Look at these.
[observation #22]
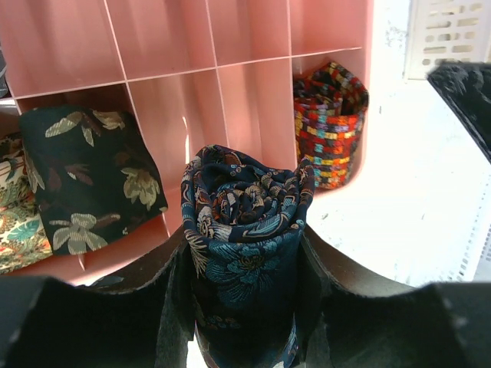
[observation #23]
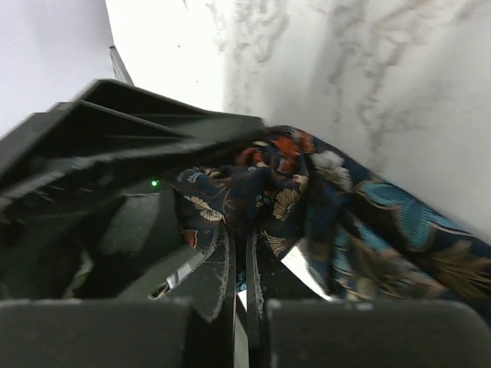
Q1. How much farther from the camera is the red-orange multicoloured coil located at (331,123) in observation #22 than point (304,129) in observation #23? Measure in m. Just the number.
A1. 0.070

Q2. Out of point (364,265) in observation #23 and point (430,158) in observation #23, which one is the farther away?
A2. point (364,265) in observation #23

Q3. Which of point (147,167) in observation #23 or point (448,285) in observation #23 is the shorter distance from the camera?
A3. point (448,285) in observation #23

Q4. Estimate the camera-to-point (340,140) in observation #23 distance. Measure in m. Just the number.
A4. 0.130

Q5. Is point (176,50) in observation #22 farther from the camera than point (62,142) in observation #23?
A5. Yep.

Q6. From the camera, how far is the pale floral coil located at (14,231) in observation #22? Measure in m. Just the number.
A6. 0.164

